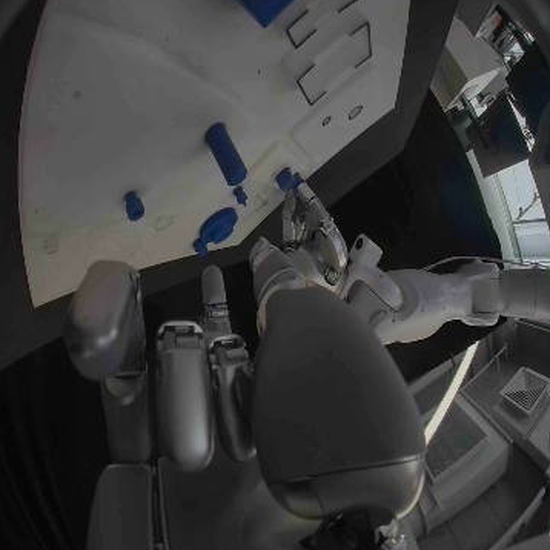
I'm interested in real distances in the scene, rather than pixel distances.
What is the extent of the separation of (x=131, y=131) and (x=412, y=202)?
1.378 metres

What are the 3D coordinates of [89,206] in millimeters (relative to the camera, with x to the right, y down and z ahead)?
(-123, -42, 103)

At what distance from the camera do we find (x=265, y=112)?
16.8cm

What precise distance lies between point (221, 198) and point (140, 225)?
0.336 feet

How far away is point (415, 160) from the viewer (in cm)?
108.2

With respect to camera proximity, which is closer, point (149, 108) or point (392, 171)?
point (149, 108)

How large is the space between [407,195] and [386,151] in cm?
75.9

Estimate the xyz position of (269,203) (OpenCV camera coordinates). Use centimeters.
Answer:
(-0.9, -10.3, 36.7)

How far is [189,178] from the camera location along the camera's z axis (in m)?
0.166

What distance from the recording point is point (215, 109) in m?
0.122

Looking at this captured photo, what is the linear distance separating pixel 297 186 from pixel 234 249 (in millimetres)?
235

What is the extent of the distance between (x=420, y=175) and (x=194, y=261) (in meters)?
1.366

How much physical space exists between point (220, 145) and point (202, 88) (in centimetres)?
3.6

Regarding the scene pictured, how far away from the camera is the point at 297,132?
0.713 ft

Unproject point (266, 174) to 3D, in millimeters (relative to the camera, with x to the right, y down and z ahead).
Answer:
(-10, -104, 257)

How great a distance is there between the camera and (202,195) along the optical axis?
0.208 metres

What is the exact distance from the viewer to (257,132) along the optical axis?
18.5 cm

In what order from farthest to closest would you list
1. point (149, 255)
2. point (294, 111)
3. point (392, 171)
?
point (392, 171), point (149, 255), point (294, 111)

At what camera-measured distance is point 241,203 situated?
0.275 meters

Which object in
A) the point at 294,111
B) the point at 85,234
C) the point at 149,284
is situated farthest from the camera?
the point at 149,284

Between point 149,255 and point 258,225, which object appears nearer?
point 149,255

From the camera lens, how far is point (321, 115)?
20.8 centimetres

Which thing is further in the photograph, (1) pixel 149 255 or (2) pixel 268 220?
(2) pixel 268 220
